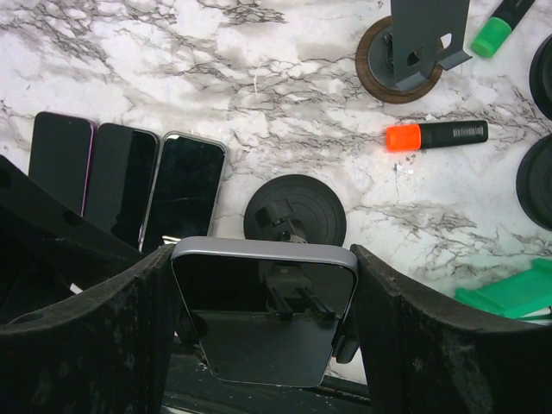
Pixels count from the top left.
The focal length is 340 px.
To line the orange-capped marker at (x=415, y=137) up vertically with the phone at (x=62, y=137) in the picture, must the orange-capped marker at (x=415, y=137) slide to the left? yes
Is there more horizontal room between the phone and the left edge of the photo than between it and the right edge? no
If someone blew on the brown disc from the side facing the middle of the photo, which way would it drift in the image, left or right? right
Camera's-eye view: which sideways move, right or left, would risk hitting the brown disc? right
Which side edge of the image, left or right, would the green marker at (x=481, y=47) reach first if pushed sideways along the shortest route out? right
